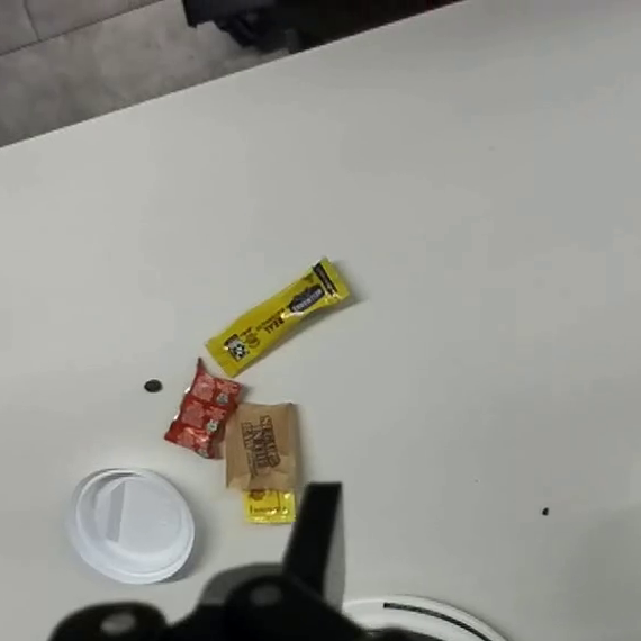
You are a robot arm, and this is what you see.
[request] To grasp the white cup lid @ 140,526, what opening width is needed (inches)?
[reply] 3.6 inches
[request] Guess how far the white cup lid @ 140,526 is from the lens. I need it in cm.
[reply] 60.6 centimeters
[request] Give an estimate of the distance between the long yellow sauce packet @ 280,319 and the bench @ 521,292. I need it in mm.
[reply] 156 millimeters
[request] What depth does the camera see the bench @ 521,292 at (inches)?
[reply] 20.7 inches
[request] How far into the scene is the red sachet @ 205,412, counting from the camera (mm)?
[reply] 564 millimeters
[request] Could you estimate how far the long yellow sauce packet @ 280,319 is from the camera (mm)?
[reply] 535 millimeters
